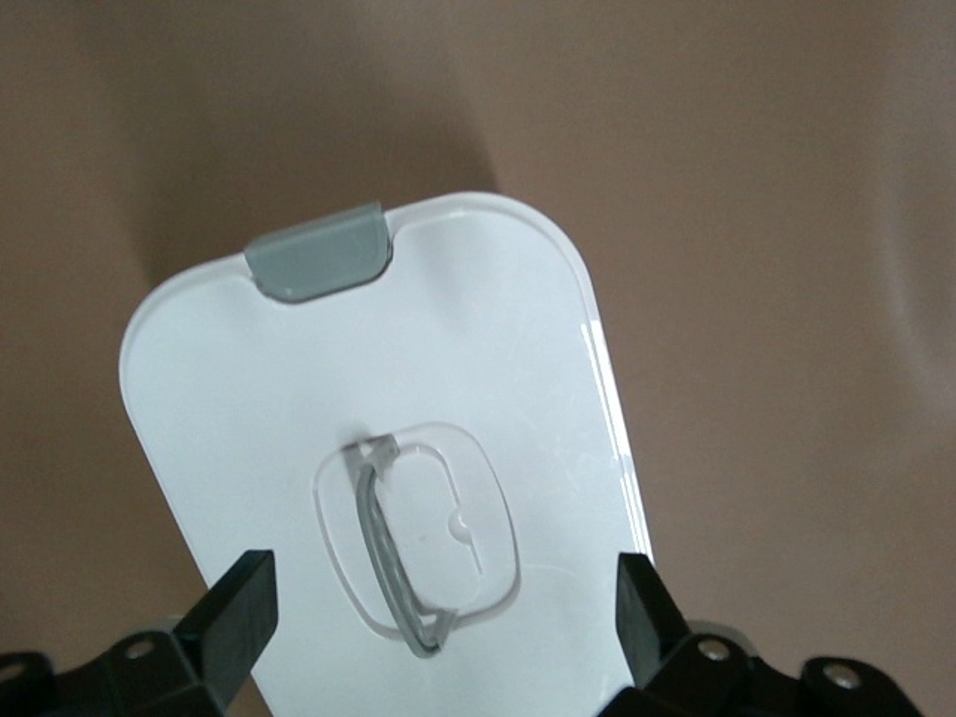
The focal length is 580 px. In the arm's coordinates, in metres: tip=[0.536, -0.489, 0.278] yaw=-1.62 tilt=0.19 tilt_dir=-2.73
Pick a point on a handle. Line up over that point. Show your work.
Handle: at (392, 545)
Where the gripper would land: (440, 423)
Error right in the image ≈ -0.027 m
Error up in the image ≈ -0.063 m
Image right, in the arm's axes = (cos(yaw), sin(yaw)) = (cos(-1.62), sin(-1.62)) = (-0.049, -0.999)
Image up, in the arm's axes = (-sin(yaw), cos(yaw)) = (0.999, -0.049)
Move = error right · image right + error up · image up = -0.027 · (-0.049, -0.999) + (-0.063) · (0.999, -0.049) = (-0.062, 0.030) m
Target = tip + move = (0.536, -0.489) + (-0.062, 0.030) = (0.474, -0.459) m
Length of the move = √((-0.062)² + 0.030²) = 0.069 m
Lined up before moving (within 0.02 m)? 0.069 ≥ 0.02, so no
